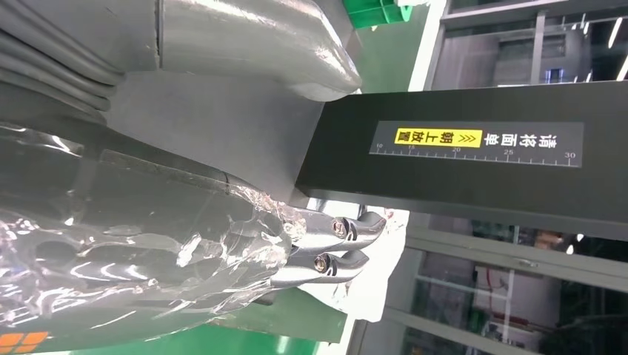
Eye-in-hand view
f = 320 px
depth to the surface at 183,149 (m): 0.288
farther of the surface at 163,143 and the surface at 241,171: surface at 241,171
distance from the surface at 163,143 to the surface at 183,149 (m): 0.020
